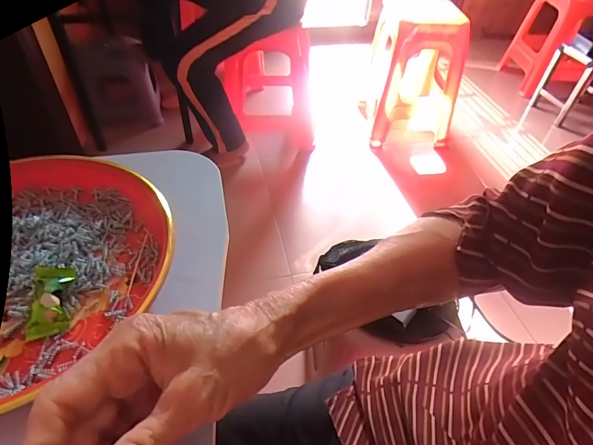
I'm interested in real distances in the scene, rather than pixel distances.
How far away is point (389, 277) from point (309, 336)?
7.3 cm

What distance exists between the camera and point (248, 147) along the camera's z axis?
1630 millimetres

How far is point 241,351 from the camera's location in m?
0.194

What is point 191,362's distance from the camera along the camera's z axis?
189 mm

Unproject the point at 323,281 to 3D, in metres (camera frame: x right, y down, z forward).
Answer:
(0.017, 0.038, 0.246)

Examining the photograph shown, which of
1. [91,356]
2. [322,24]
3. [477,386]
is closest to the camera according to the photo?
[91,356]

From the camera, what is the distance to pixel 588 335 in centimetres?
20.3

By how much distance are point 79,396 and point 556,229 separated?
11.28 inches

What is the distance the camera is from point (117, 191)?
0.344 meters

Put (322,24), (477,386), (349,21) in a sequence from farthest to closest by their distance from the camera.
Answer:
(349,21)
(322,24)
(477,386)

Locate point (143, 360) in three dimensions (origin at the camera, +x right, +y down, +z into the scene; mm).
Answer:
(-76, 69, 192)

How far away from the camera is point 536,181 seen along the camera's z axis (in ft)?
0.903

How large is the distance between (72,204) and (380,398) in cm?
34.5

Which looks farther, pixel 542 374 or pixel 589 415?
pixel 542 374

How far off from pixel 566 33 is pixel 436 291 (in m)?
2.238

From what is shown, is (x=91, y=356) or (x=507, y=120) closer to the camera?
(x=91, y=356)

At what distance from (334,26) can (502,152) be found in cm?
126.6

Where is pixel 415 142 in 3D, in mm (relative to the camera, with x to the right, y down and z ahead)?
(543, -365, 1762)

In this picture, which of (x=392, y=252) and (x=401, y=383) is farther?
(x=401, y=383)

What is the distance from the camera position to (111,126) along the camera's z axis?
184.9cm

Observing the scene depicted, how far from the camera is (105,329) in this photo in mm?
265

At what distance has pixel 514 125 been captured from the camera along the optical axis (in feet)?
6.478

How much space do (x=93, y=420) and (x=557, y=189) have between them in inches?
11.55
